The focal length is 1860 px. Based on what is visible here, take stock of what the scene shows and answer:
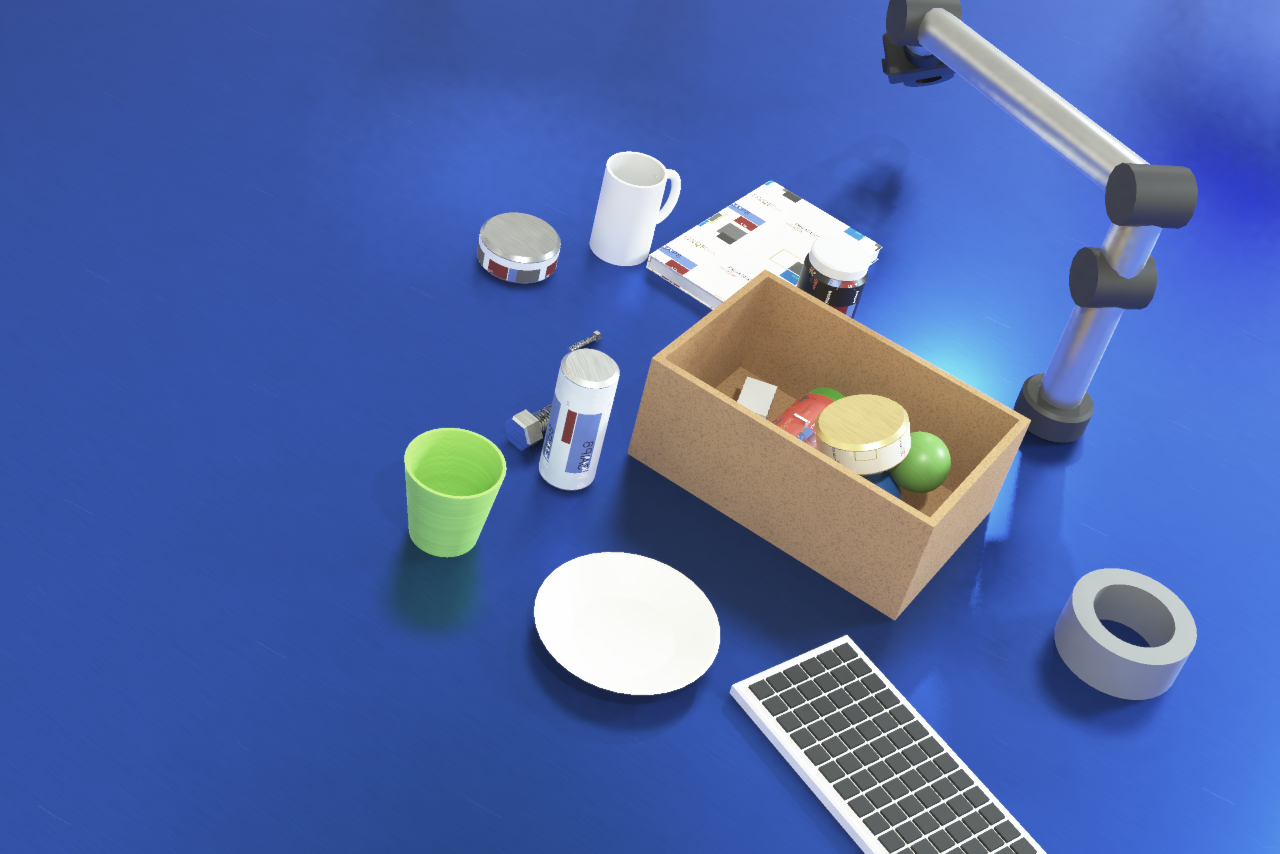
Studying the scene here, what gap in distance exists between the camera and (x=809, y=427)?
1.747m

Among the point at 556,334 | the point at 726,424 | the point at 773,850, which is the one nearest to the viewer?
the point at 773,850

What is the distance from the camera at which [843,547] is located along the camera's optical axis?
5.488 feet

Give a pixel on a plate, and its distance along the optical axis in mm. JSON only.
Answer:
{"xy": [627, 623], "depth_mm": 1608}

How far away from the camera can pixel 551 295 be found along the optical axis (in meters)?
1.935

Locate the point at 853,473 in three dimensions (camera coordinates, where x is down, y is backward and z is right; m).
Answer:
(0.041, -1.633, 0.187)

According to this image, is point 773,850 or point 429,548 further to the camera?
point 429,548

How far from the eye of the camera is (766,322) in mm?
1855

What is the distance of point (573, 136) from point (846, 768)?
0.926m

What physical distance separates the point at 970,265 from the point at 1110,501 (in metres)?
0.381

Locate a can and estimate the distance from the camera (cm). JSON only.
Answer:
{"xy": [518, 248], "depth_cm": 192.5}

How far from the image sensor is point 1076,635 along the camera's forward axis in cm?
166.0

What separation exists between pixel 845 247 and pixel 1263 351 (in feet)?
1.831

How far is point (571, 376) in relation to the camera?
163.8 cm

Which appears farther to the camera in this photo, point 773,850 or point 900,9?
point 900,9

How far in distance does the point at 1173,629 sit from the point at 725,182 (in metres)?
0.768

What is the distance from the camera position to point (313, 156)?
6.680 feet

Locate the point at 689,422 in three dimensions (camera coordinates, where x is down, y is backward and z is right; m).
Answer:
(-0.004, -1.709, 0.045)

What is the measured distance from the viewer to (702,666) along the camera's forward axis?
1564mm
